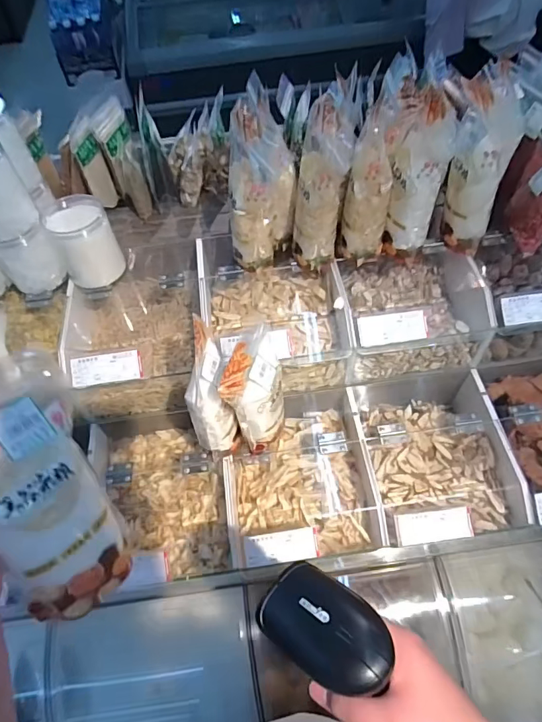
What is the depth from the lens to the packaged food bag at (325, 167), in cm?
58.6
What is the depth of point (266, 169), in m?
0.552
